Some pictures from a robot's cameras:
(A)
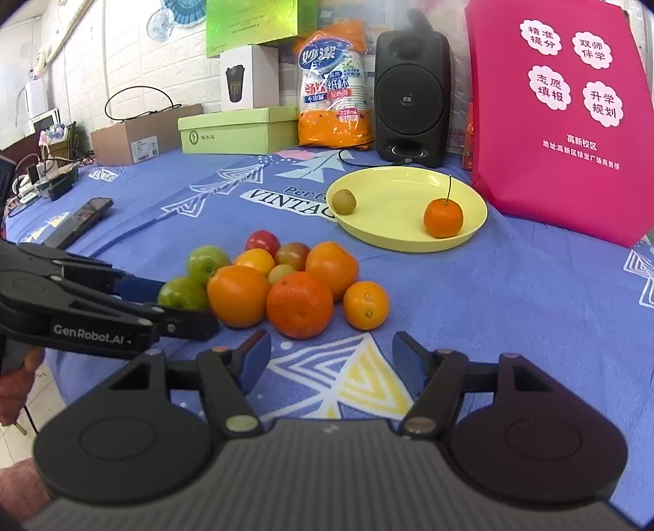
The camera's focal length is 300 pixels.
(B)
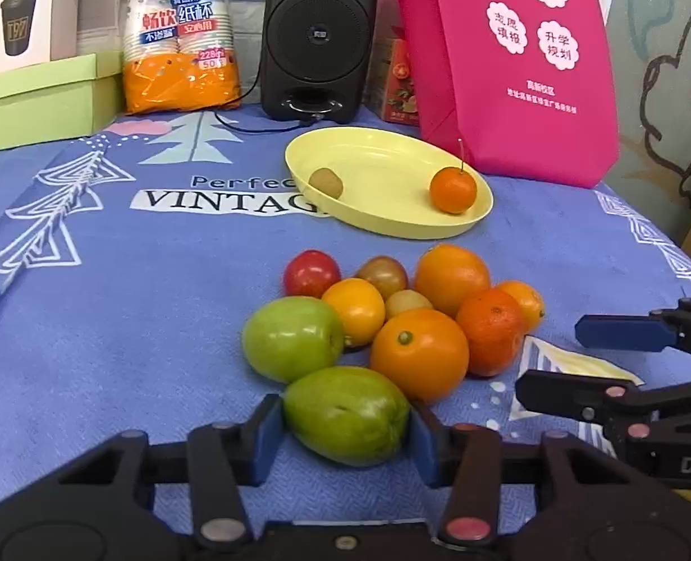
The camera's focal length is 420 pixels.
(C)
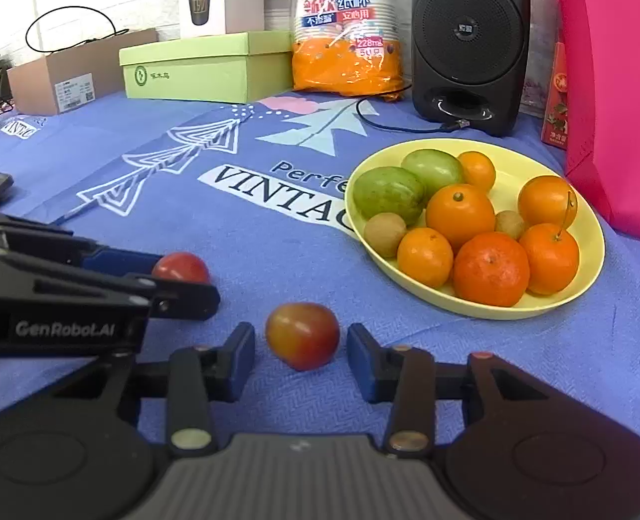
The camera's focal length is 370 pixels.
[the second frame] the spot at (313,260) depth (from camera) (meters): 0.22
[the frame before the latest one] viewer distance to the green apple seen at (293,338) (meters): 0.16
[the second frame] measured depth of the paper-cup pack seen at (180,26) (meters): 0.41
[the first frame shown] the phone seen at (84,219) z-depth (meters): 0.35
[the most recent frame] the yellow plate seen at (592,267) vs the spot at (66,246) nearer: spot at (66,246)
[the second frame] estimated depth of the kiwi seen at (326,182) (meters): 0.31
